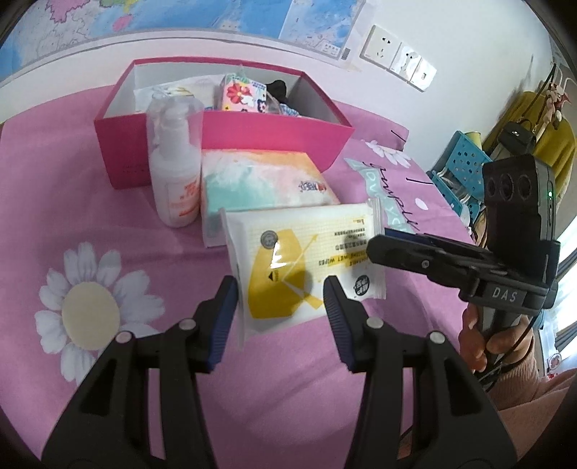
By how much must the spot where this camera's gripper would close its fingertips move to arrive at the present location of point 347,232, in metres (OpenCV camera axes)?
(0.047, -0.031, 0.017)

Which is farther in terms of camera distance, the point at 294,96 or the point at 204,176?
the point at 294,96

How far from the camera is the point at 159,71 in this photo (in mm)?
234

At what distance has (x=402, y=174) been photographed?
0.404 m

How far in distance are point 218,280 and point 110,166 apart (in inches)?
6.37

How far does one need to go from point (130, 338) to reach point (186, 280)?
113 mm

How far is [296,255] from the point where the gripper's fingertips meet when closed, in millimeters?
20

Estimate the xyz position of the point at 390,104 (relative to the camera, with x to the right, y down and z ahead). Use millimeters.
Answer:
(286, -317, 460)

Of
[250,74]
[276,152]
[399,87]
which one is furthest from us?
[399,87]

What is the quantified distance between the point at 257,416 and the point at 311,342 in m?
0.079

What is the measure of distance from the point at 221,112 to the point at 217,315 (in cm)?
16.8

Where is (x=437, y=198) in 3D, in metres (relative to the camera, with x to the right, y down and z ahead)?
(0.360, -0.064, 0.413)

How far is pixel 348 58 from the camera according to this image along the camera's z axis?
0.342m

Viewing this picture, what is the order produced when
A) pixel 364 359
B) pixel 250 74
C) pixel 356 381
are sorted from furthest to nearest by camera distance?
pixel 250 74, pixel 356 381, pixel 364 359

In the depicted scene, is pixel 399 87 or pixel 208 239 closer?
pixel 208 239

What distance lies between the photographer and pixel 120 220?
0.178 meters

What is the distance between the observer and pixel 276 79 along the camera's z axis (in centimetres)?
31.4

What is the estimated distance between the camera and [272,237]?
0.125 metres

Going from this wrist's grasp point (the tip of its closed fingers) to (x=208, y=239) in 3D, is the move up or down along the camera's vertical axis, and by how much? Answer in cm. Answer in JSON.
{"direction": "up", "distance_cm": 2.4}

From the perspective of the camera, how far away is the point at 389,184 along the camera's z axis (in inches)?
14.56

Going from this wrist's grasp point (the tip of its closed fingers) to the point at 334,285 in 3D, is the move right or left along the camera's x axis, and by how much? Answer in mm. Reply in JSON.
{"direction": "right", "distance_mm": 27}

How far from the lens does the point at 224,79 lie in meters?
0.196

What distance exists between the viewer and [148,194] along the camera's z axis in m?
0.208

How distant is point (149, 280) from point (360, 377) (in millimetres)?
203

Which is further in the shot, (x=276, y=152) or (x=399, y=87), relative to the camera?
(x=399, y=87)

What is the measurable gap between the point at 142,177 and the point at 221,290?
17.7 centimetres

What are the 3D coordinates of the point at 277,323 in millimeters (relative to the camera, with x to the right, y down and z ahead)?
(-1, 58, 125)
